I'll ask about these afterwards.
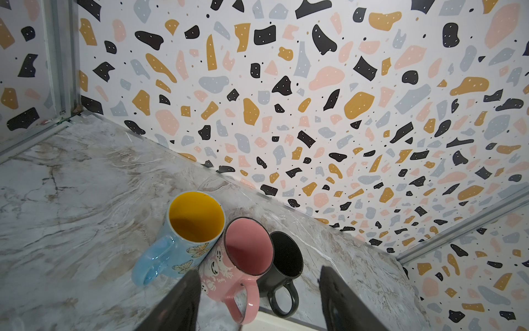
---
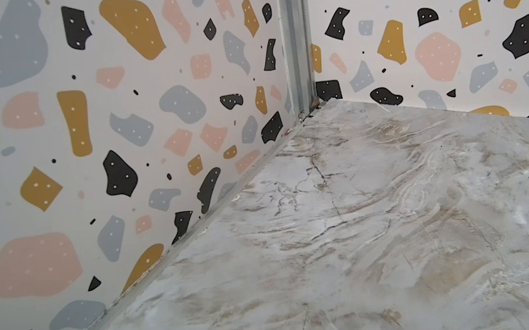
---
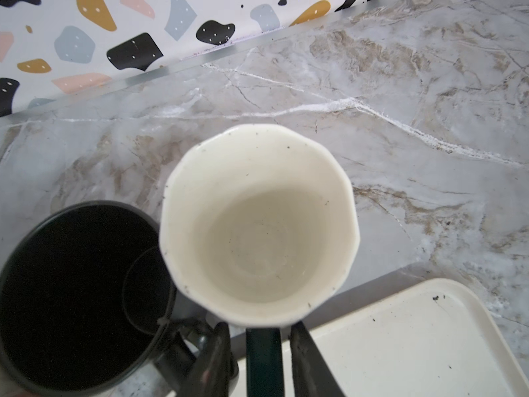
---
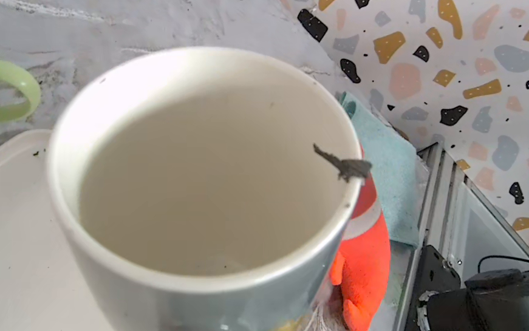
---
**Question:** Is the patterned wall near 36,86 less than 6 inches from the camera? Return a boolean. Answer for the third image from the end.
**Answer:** false

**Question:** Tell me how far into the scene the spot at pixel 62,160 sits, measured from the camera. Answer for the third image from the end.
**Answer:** ~11.8 inches

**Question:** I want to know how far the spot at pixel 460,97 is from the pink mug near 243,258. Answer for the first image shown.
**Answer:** ~23.0 inches

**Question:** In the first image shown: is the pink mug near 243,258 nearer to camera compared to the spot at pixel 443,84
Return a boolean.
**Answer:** true

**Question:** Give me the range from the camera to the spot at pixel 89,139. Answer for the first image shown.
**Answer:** ~15.2 inches

